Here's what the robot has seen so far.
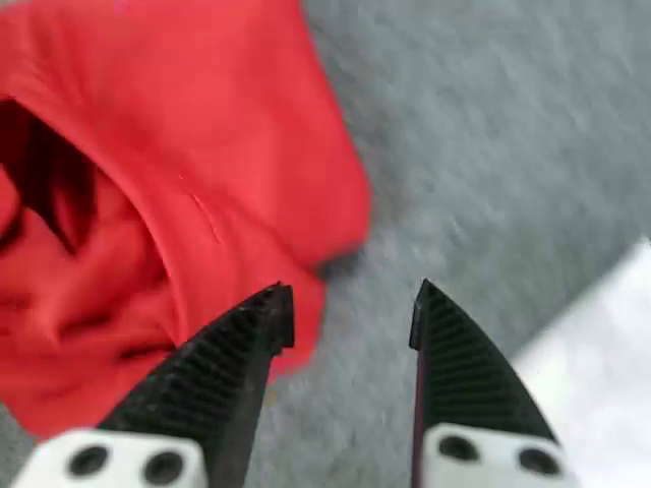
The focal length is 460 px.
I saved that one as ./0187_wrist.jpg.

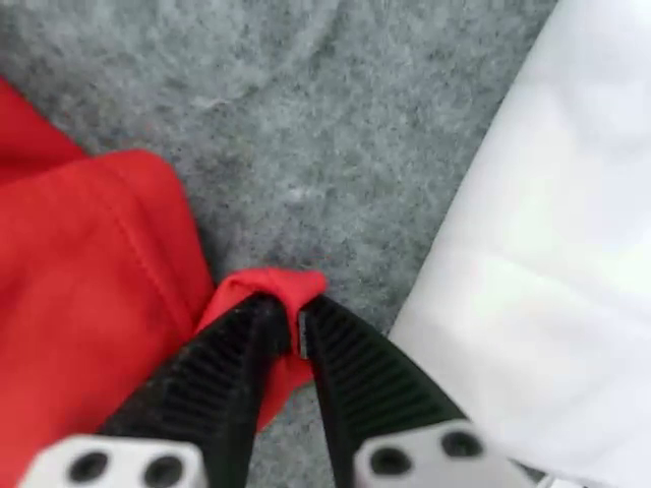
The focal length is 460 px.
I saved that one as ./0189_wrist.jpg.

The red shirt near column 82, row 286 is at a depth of 10 centimeters.
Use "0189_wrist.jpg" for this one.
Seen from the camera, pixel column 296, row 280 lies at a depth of 12 centimeters.
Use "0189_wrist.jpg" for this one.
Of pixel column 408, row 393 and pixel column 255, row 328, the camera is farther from pixel column 255, row 328.
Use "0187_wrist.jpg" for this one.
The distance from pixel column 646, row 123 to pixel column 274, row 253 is 20 centimeters.
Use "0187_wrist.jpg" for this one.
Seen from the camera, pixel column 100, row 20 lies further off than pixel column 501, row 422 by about 12 centimeters.
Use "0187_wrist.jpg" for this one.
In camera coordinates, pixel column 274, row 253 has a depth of 22 centimeters.
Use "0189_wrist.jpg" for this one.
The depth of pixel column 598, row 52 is 11 centimeters.
